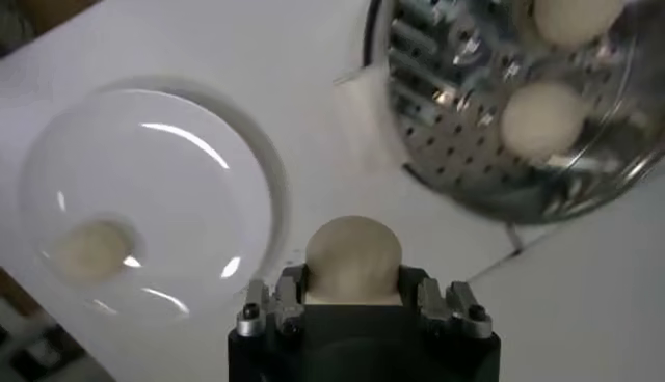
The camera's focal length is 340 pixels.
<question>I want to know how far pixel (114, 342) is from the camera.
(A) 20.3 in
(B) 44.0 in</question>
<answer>A</answer>
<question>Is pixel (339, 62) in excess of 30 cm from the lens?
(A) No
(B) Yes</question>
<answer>B</answer>
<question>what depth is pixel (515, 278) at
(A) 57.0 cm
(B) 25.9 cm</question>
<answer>A</answer>
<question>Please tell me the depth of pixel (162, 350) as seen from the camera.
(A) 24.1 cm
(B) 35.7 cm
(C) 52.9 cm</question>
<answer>C</answer>
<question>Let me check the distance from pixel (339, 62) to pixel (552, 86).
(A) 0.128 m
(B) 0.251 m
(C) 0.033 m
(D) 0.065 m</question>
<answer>B</answer>
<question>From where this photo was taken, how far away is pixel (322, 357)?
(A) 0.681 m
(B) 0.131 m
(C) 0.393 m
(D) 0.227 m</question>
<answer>B</answer>
